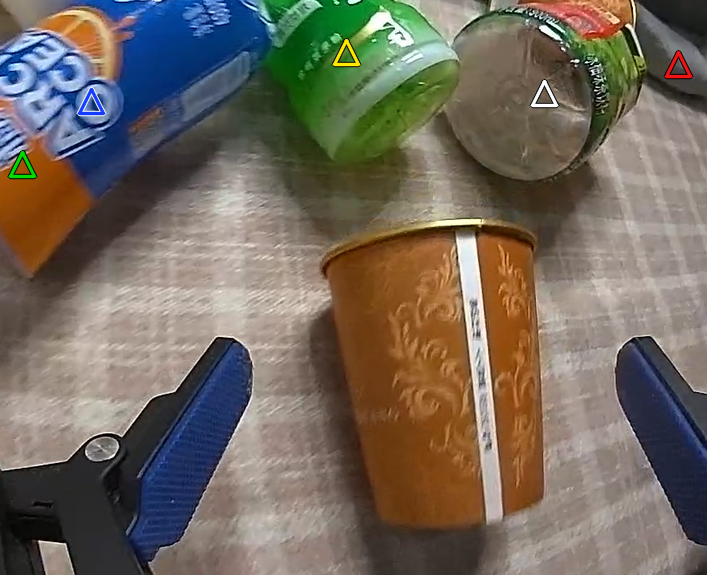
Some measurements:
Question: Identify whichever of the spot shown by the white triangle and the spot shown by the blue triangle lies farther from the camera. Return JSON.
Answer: {"answer": "spot shown by the white triangle"}

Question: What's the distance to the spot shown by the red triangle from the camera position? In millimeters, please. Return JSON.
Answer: {"answer_mm": 341}

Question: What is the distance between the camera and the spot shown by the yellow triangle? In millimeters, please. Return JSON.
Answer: {"answer_mm": 160}

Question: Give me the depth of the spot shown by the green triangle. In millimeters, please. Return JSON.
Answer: {"answer_mm": 106}

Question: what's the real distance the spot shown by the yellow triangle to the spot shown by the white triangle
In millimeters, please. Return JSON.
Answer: {"answer_mm": 88}

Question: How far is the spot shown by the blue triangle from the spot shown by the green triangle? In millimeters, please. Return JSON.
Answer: {"answer_mm": 27}

